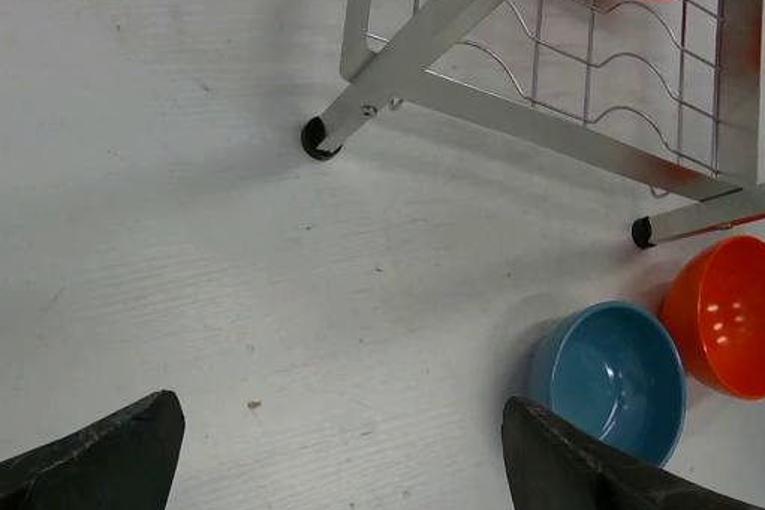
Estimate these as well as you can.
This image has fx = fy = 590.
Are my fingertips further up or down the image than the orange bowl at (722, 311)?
down
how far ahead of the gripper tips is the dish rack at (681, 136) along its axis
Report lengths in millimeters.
336 mm
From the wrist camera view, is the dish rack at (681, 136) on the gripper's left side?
nope
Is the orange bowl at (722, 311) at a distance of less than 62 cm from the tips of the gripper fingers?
yep
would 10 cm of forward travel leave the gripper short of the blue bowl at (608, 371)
yep
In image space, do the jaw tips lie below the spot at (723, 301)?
yep
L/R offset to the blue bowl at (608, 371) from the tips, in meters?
right: 0.175 m
